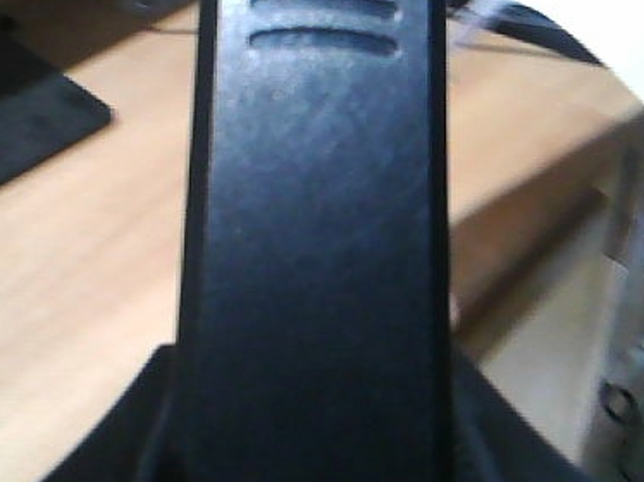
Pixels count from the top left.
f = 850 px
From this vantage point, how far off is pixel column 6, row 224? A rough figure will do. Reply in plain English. 575 mm or so.
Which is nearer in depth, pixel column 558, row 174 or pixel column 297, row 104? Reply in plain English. pixel column 297, row 104
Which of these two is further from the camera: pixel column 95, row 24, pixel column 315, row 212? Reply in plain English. I think pixel column 95, row 24.
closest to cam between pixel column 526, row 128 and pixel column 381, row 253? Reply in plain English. Pixel column 381, row 253 is closest.
